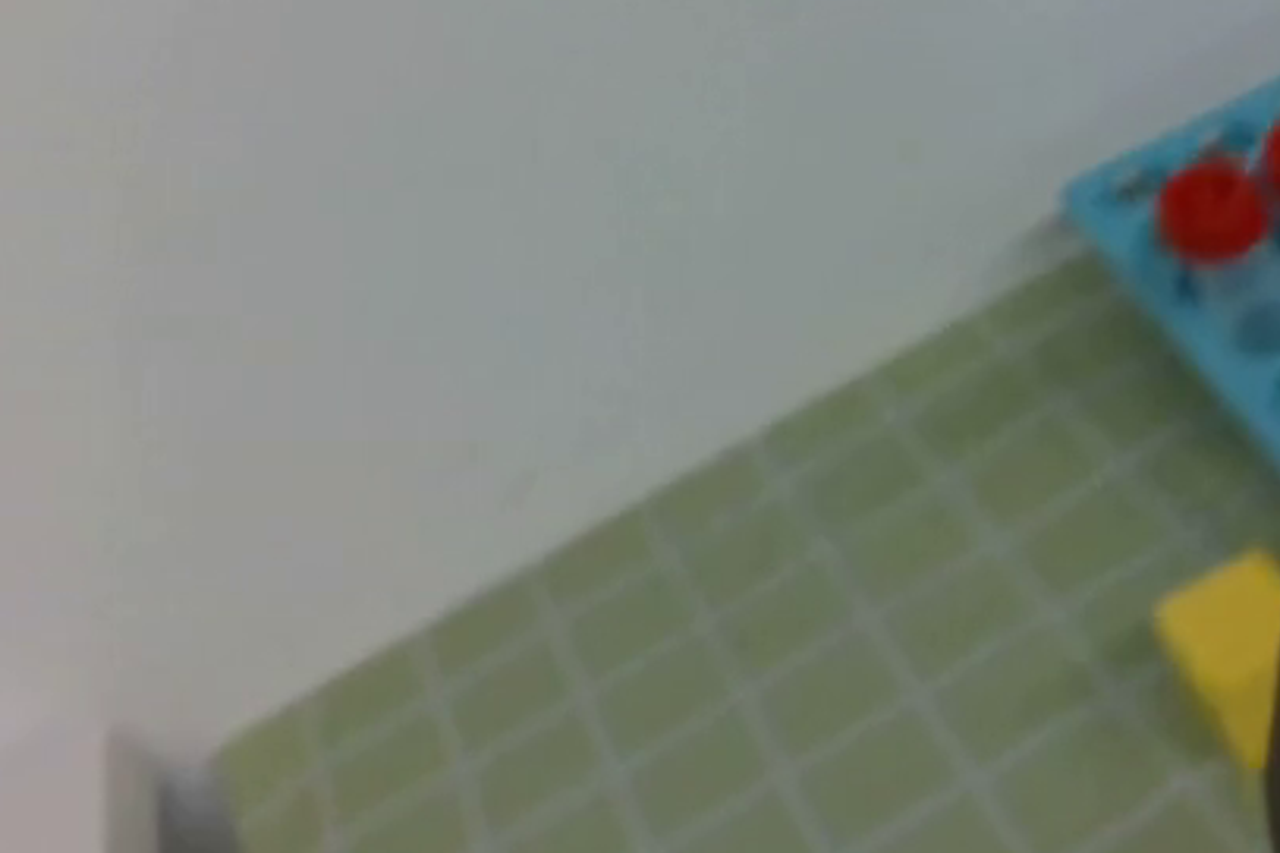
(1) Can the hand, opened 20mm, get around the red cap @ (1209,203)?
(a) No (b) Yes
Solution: a
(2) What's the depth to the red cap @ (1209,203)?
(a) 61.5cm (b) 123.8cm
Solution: a
